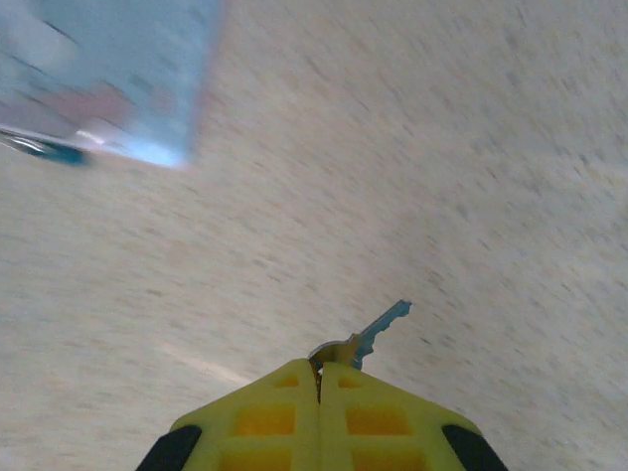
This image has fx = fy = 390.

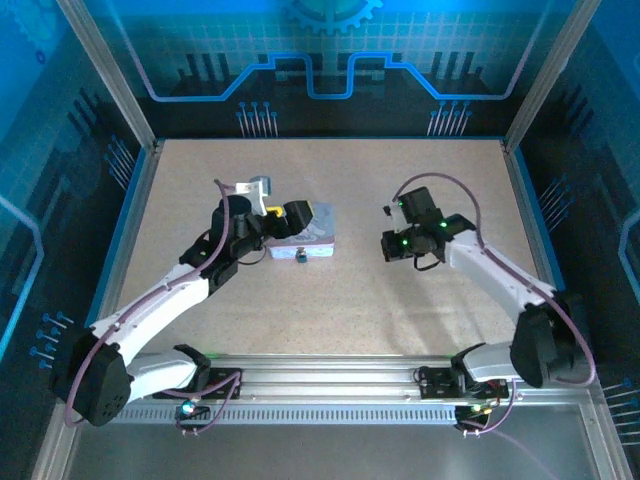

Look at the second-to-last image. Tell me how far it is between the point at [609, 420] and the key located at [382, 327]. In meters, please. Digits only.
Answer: 0.110
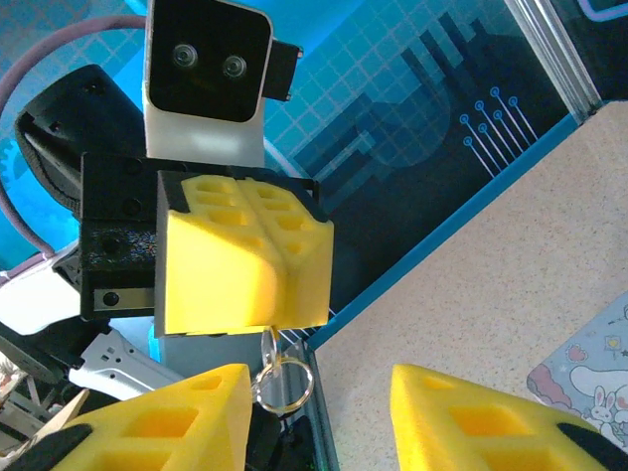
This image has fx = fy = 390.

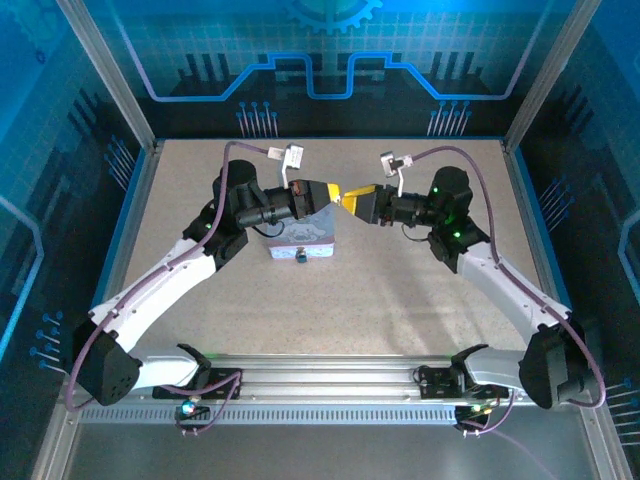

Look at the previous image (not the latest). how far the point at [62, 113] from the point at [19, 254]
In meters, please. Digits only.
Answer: 0.698
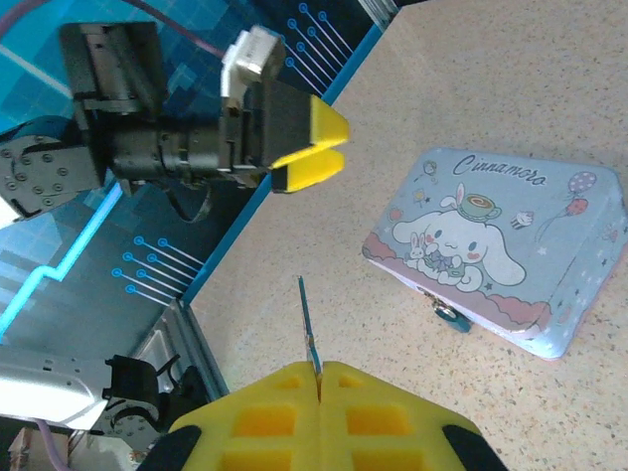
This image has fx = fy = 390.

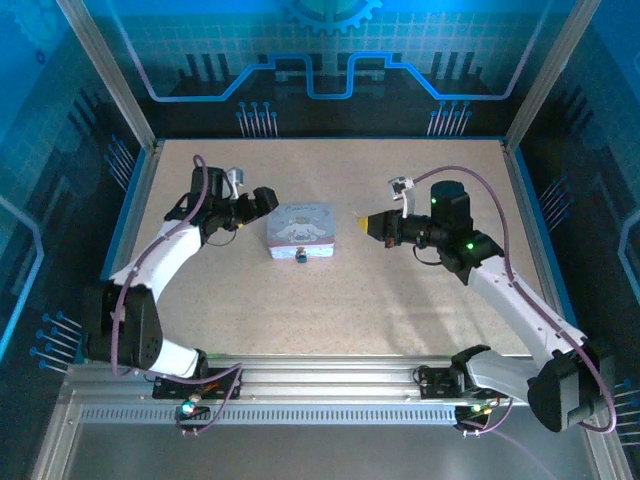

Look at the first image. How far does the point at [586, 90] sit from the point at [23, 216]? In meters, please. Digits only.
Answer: 0.339
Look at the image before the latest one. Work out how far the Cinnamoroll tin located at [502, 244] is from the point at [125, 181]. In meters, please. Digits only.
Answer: 0.299
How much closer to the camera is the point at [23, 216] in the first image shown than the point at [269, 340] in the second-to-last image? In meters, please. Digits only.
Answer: 0.263
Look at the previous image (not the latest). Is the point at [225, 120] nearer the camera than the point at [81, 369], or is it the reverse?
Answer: point at [225, 120]
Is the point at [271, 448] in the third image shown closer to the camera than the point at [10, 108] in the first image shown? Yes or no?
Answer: no
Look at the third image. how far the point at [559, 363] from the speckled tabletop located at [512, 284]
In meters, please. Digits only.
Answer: 0.217
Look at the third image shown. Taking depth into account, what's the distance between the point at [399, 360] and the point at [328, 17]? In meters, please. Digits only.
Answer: 0.574
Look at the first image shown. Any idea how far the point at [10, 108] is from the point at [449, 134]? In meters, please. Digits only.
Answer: 0.203
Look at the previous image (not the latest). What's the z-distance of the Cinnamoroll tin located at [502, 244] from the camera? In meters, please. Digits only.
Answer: 0.281
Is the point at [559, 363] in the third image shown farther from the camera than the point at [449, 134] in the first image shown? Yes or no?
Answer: yes
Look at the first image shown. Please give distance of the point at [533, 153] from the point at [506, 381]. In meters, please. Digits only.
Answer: 0.111
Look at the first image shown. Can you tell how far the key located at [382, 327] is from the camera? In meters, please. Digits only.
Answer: 0.200
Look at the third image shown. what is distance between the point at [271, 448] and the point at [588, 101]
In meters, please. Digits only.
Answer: 0.815
